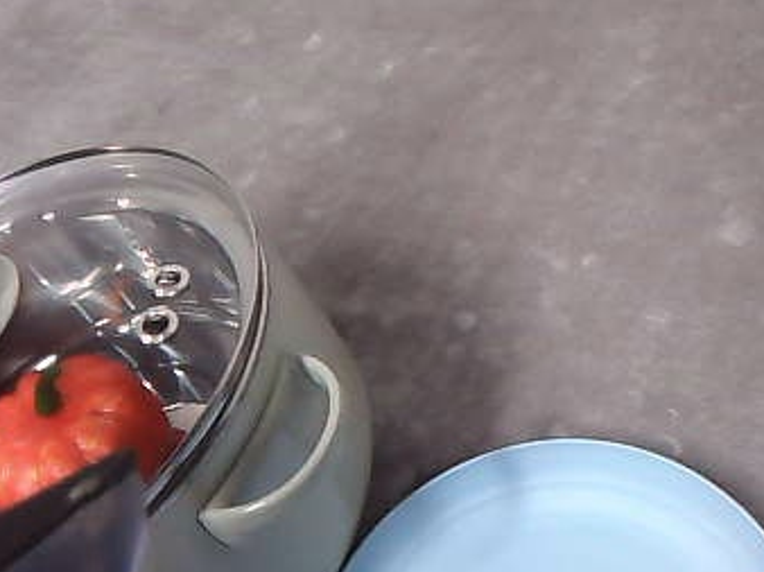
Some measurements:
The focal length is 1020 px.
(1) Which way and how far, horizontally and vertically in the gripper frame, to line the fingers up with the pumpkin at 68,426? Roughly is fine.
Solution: Left 16 cm / down 14 cm.
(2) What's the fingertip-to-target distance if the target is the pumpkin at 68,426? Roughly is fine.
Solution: 33 cm.
